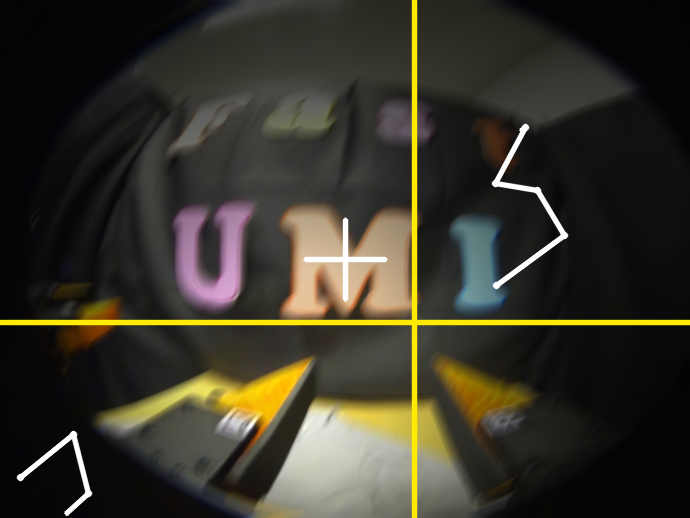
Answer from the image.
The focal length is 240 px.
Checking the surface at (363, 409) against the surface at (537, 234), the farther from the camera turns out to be the surface at (537, 234).
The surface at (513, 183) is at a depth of sixty-seven centimetres.
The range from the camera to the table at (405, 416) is forty-eight centimetres.
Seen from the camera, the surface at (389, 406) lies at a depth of fifty-four centimetres.
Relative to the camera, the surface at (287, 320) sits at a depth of sixty centimetres.
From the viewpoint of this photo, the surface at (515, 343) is fifty-three centimetres away.
